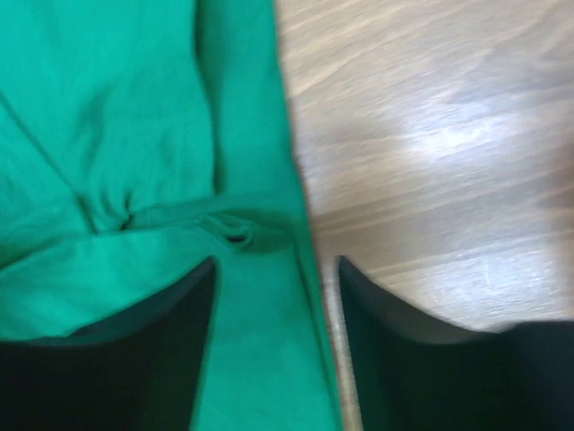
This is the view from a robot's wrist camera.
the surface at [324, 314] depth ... 196 millimetres
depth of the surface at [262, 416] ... 208 millimetres
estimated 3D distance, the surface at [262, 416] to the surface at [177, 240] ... 116 millimetres
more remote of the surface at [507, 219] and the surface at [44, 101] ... the surface at [44, 101]
